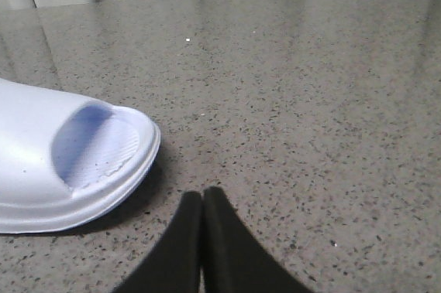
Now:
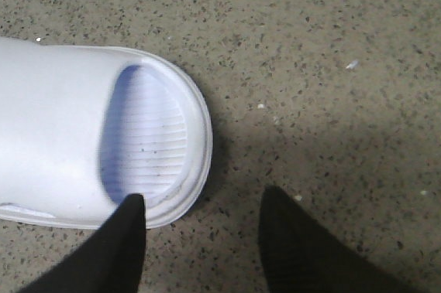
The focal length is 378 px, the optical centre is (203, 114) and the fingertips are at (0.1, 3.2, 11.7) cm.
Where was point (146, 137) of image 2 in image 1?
[103, 157]
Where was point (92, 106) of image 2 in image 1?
[56, 117]
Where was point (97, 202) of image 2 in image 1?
[43, 167]
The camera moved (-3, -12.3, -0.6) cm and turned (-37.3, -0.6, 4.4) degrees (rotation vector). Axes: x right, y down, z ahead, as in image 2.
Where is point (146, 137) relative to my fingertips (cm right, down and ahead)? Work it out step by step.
Same point in image 1: (103, 157)
Lens distortion: small
Corrected for the turn = (103, 157) rotated by (37.3, 0.6, -4.4) degrees = (86, -101)
Shift in y = -101 - 137 = -238 px
Pixels from centre = -101 - 114 = -215 px
Depth = (focal length * move down - pixels from centre * move ahead) / shift = (378 * (-12.3) - (-215) * (-0.6)) / (-238) = (-4649.4 - 129) / (-238) = -4778.4 / (-238) = 20.1 cm
Right of the camera = (x - centre x) * depth / focal length = (146 - 203) * 20.1 / 378 = -3.0 cm
Down from the camera = (y - centre y) * depth / focal length = (137 - 114) * 20.1 / 378 = 1.2 cm
From the fingertips = (right, down, depth) - fingertips = (-3.0, 1.2, 20.1) - (0.1, 3.2, 11.7) = (-3.1, -2.0, 8.4) cm
Between the fingers? no
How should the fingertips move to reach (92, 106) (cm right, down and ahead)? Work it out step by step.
Same point in image 1: (56, 117)
Lens distortion: small
Corrected for the turn = (56, 117) rotated by (37.3, 0.6, -4.4) degrees = (16, -152)
Shift in y = -152 - 106 = -258 px
Pixels from centre = -152 - 114 = -266 px
Depth = (focal length * move down - pixels from centre * move ahead) / shift = (378 * (-12.3) - (-266) * (-0.6)) / (-258) = (-4649.4 - 159.6) / (-258) = -4809 / (-258) = 18.6 cm
Right of the camera = (x - centre x) * depth / focal length = (92 - 203) * 18.6 / 378 = -5.5 cm
Down from the camera = (y - centre y) * depth / focal length = (106 - 114) * 18.6 / 378 = -0.4 cm
From the fingertips = (right, down, depth) - fingertips = (-5.5, -0.4, 18.6) - (0.1, 3.2, 11.7) = (-5.6, -3.6, 6.9) cm
Between the fingers? no
